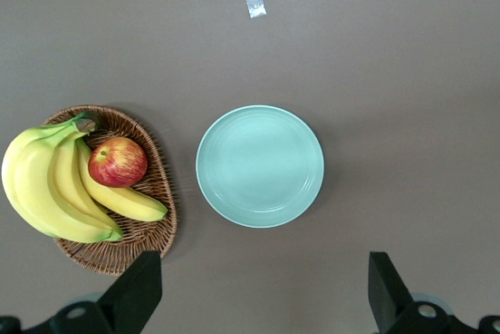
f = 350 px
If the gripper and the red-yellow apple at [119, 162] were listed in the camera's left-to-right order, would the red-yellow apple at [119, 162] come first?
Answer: yes
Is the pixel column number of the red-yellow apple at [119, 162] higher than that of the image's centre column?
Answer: no
